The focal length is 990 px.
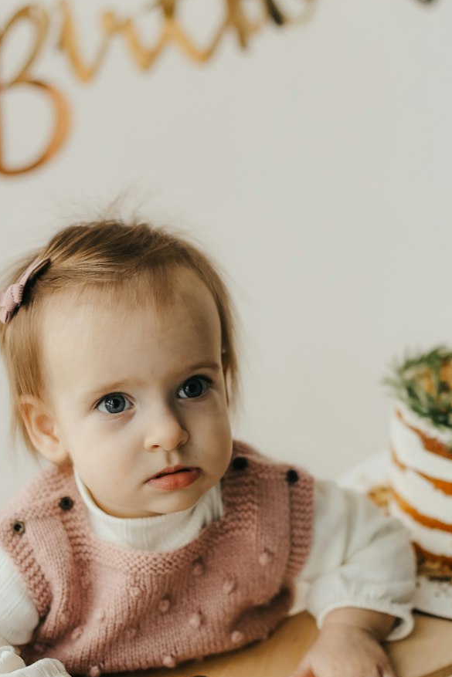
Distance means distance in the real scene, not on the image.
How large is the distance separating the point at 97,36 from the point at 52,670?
994 mm

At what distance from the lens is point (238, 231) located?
1.65 metres

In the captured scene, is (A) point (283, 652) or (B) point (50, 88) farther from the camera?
(B) point (50, 88)

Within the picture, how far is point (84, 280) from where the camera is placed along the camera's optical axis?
2.60 ft

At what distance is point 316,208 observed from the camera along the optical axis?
1.69 meters

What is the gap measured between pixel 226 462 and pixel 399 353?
107 cm

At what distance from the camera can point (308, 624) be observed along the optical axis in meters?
0.96

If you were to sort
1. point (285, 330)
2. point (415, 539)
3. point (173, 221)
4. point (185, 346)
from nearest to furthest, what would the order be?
1. point (185, 346)
2. point (415, 539)
3. point (173, 221)
4. point (285, 330)

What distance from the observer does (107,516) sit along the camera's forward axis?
33.4 inches

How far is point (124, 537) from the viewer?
0.85 m

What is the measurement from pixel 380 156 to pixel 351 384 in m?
0.42

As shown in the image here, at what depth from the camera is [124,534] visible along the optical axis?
85 cm

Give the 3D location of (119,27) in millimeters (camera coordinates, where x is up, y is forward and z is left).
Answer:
(461, 1487, 157)

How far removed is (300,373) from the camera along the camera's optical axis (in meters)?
1.79

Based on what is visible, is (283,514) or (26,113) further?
(26,113)

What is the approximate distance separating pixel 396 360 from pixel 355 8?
76cm

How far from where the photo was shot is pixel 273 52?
5.21ft

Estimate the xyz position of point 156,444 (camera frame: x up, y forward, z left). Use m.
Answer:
(-0.08, 0.78, 0.05)

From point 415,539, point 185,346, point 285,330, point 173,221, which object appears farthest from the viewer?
point 285,330

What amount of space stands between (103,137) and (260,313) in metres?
0.41

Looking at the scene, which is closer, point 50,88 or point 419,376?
point 419,376

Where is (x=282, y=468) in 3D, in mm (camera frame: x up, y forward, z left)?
(-123, 935, -53)

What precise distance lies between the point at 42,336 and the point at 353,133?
3.29 ft
